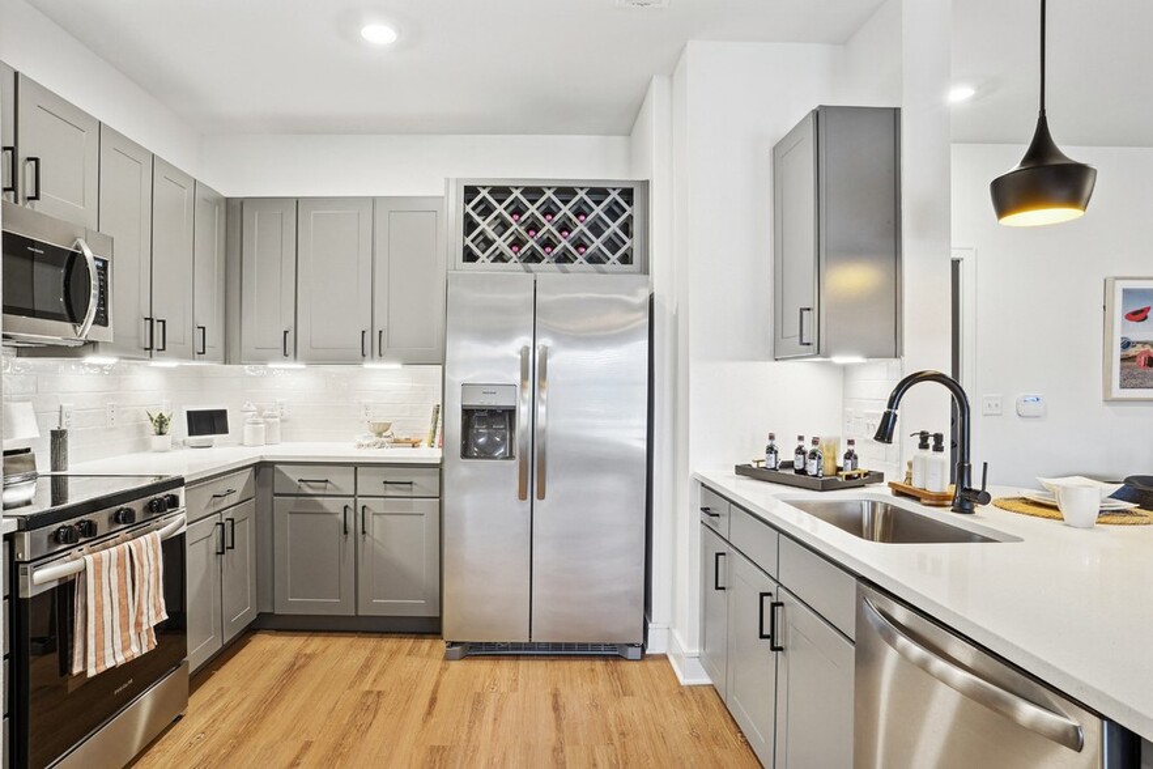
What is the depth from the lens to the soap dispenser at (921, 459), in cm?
206.1
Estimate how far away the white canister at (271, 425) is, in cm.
378.1
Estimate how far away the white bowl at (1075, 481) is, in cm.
186.2
